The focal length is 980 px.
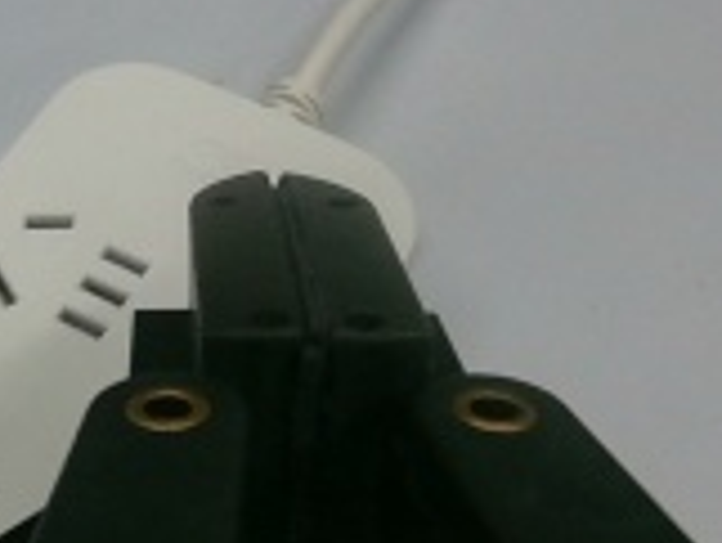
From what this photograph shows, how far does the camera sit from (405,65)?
0.231 m

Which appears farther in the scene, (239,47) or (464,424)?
(239,47)

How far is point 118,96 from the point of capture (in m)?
0.173

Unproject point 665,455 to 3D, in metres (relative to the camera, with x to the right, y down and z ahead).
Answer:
(0.054, 0.033, 0.185)

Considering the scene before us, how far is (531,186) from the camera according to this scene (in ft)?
0.709

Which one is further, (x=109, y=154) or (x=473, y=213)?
(x=473, y=213)

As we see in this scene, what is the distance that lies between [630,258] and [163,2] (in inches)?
4.76

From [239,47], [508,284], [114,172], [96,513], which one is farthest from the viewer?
[239,47]

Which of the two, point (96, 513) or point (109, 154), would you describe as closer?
point (96, 513)

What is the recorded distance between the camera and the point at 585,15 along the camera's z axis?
0.813 ft

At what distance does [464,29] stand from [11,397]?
0.147m

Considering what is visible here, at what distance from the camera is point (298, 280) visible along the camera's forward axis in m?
0.087

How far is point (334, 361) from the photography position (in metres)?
0.079

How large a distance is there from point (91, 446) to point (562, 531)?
3.3cm

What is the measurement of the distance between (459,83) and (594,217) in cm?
4.4

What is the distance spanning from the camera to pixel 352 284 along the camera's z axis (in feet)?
0.287

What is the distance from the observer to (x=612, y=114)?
0.231 m

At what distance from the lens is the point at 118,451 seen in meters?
0.069

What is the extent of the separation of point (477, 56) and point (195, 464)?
183 mm

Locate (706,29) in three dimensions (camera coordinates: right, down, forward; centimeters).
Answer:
(8.1, -5.8, 25.0)

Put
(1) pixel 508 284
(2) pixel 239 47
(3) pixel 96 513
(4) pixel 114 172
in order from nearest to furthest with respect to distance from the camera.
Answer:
(3) pixel 96 513 → (4) pixel 114 172 → (1) pixel 508 284 → (2) pixel 239 47

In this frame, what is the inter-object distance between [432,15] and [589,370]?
0.318ft

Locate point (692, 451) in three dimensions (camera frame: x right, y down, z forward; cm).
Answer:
(5.9, 3.3, 18.7)
